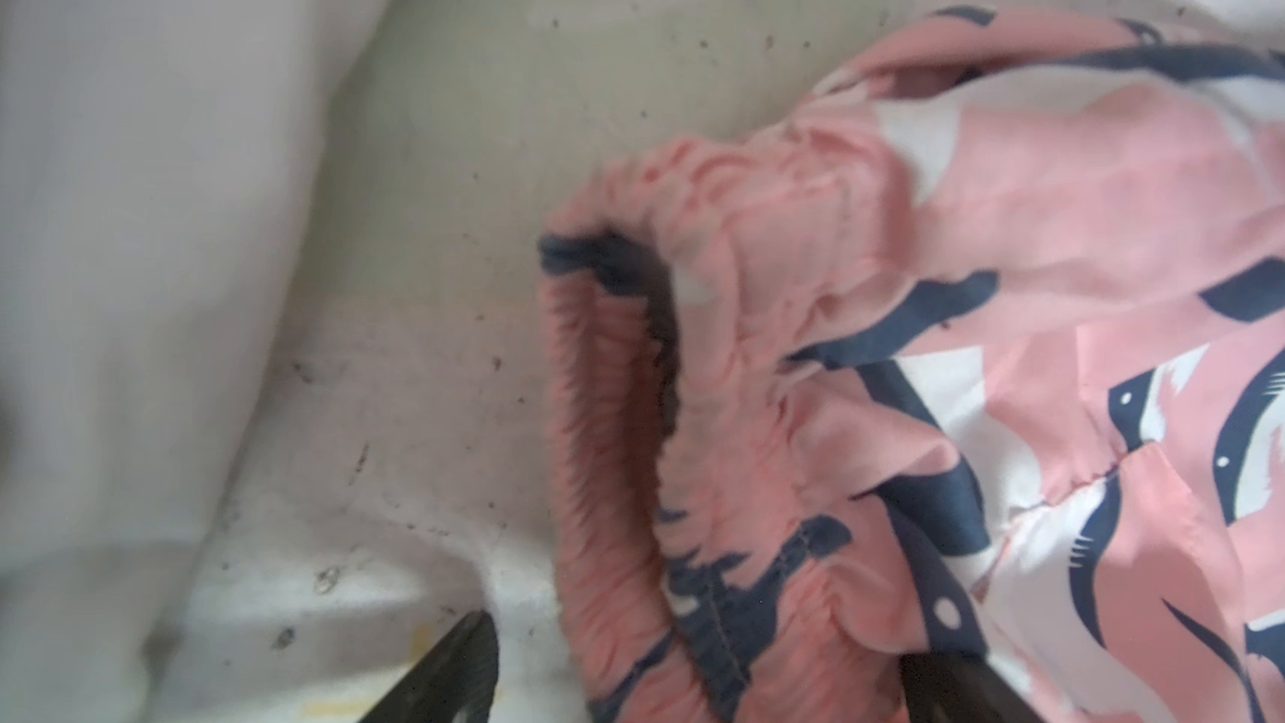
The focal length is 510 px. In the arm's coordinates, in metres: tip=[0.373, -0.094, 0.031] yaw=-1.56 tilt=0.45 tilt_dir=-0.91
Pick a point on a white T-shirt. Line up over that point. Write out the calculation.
White T-shirt: at (140, 232)
Spot straight below the gripper: (664, 580)
Offset right in the image ≈ -0.067 m
Offset up in the image ≈ 0.070 m
Image right, in the arm's axes = (cos(yaw), sin(yaw)) = (cos(-1.56), sin(-1.56)) = (0.011, -1.000)
Image up, in the arm's axes = (-sin(yaw), cos(yaw)) = (1.000, 0.011)
Move = offset right × image right + offset up × image up = -0.067 × (0.011, -1.000) + 0.070 × (1.000, 0.011) = (0.069, 0.068) m
New position = tip + move = (0.373, -0.094) + (0.069, 0.068) = (0.442, -0.026) m
Distance to move = √(0.069² + 0.068²) = 0.097 m
Lined up to begin with (within 0.02 m)? 0.097 ≥ 0.02, so no
